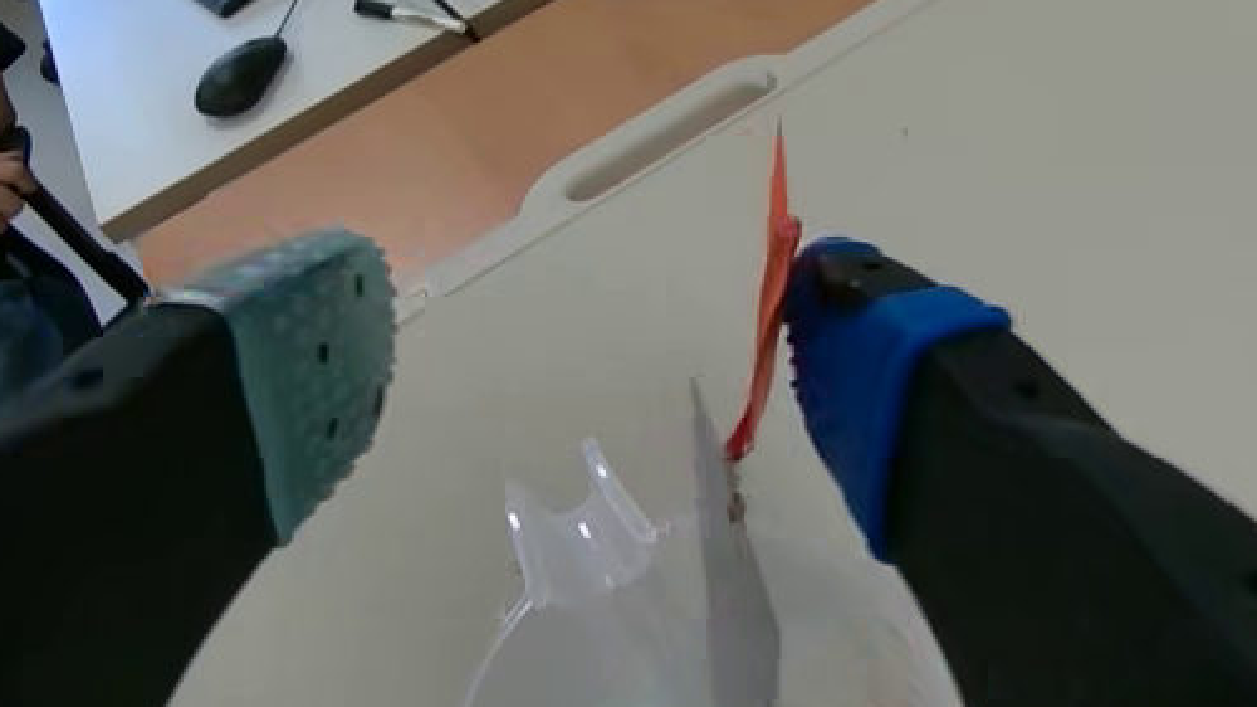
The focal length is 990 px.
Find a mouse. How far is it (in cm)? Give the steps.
Pixel: (232, 86)
Edge pixels: (204, 113), (279, 38)
Size in pixels = √((279 - 204)² + (113 - 38)²) = 106 px
Physical size ≈ 10.0 cm
Distance from the camera = focal length × physical size / size in pixels = 990 × 10.0 / 106 = 93.4 cm
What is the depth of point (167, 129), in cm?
90.1
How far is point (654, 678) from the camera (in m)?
0.271
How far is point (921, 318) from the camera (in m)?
0.108
